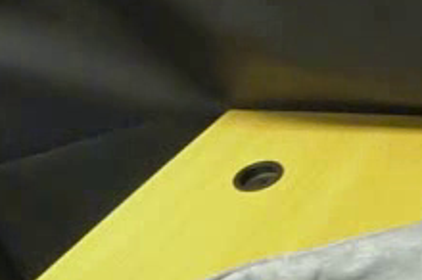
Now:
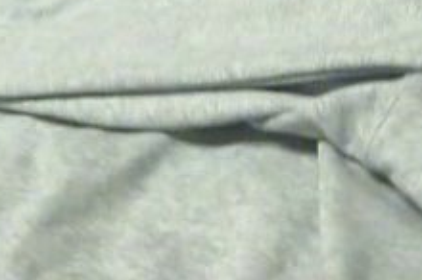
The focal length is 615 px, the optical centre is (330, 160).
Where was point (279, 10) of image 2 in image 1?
out of view
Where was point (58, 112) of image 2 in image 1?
out of view
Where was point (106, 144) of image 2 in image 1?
out of view
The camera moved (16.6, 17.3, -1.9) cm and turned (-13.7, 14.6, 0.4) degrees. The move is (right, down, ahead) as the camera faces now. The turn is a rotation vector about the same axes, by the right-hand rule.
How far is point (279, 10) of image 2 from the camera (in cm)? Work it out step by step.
Same point in image 1: out of view, so can't triangulate
Depth: about 33.7 cm
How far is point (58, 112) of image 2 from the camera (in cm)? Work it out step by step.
Same point in image 1: out of view, so can't triangulate
Depth: about 29.8 cm
